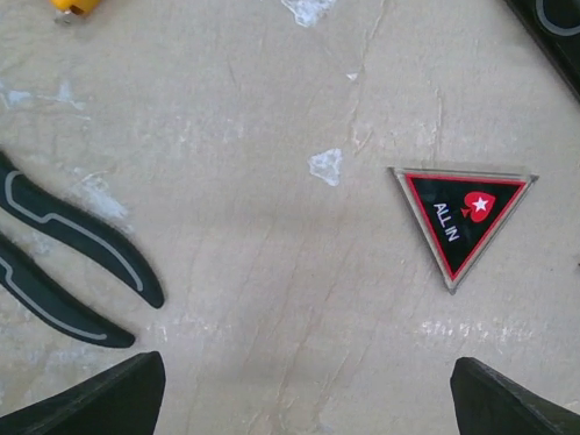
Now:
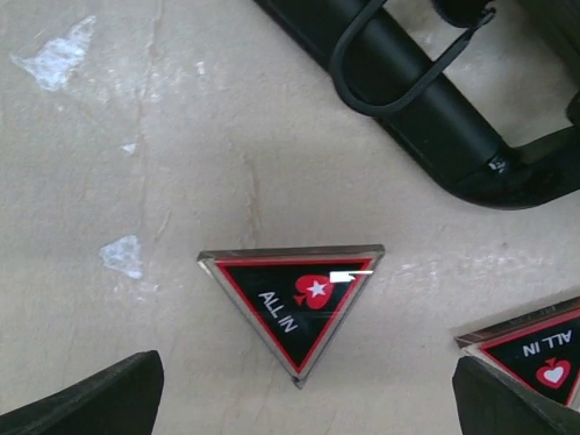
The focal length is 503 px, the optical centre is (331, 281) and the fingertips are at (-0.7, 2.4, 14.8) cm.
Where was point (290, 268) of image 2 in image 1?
[461, 183]
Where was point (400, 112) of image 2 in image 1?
[576, 36]
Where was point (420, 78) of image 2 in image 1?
out of view
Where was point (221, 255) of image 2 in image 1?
[407, 169]
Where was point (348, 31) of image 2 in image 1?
out of view
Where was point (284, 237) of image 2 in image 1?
[457, 161]
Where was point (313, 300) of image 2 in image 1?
[475, 214]
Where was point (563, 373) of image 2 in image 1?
out of view
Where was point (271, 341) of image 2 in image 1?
[435, 249]
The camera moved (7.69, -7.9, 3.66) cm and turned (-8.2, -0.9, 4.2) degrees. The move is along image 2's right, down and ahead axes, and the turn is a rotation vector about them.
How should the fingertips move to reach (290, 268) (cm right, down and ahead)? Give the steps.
Same point in image 1: (461, 183)
Lens distortion: small
Corrected for the turn = (461, 183) rotated by (8.2, 0.9, -4.2) degrees = (464, 95)
Disparity in x = 464 − 290 = 174 px
Pixels from centre = 464 − 331 = 133 px
Depth = (focal length × move right − pixels from centre × move ahead) / disparity = (503 × 7.69 − 133 × 3.66) / 174 = (3868.07 − 486.78) / 174 = 3381.29 / 174 = 19.4 cm
Right of the camera = (x − centre x) × depth / focal length = (290 − 331) × 19.4 / 503 = -1.6 cm
Down from the camera = (y − centre y) × depth / focal length = (268 − 281) × 19.4 / 503 = -0.5 cm
Offset = (right, down, depth) − fingertips = (-1.6, -0.5, 19.4) − (-0.7, 2.4, 14.8) = (-0.9, -2.9, 4.6) cm
Between the fingers? no
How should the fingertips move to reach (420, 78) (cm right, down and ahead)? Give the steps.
Same point in image 1: out of view, so can't triangulate
Depth by eye ≈ 14.8 cm
Right of the camera = (x − centre x) × depth / focal length = (420 − 331) × 14.8 / 503 = 2.6 cm
Down from the camera = (y − centre y) × depth / focal length = (78 − 281) × 14.8 / 503 = -6.0 cm
Offset = (right, down, depth) − fingertips = (2.6, -6.0, 14.8) − (-0.7, 2.4, 14.8) = (3.3, -8.4, 0.0) cm
Between the fingers? no
